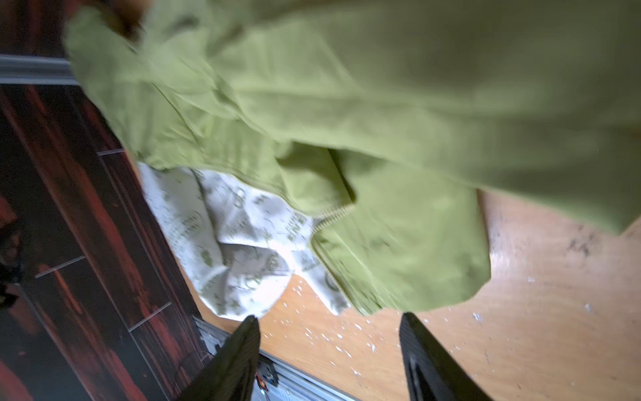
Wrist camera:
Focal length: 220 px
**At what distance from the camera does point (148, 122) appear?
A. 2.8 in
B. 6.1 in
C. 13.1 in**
C

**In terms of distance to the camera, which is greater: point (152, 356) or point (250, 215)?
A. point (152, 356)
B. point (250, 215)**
A

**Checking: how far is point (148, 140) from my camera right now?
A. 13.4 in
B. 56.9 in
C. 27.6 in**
A

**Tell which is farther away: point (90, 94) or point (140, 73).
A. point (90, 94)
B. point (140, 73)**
A

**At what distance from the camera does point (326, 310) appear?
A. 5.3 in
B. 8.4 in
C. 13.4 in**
C

